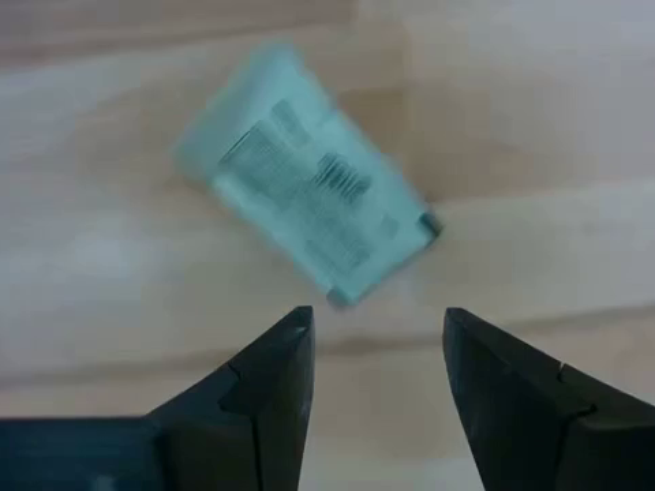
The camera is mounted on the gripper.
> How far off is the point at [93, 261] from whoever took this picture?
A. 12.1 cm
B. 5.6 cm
A. 12.1 cm
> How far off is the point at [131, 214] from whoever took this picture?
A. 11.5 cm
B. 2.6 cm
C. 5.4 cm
A. 11.5 cm
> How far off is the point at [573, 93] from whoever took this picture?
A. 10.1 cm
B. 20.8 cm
A. 10.1 cm
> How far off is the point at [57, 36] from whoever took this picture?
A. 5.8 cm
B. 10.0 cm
B. 10.0 cm
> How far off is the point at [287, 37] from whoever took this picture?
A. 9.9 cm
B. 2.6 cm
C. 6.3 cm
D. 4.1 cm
A. 9.9 cm
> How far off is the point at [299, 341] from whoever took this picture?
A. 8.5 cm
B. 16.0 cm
A. 8.5 cm
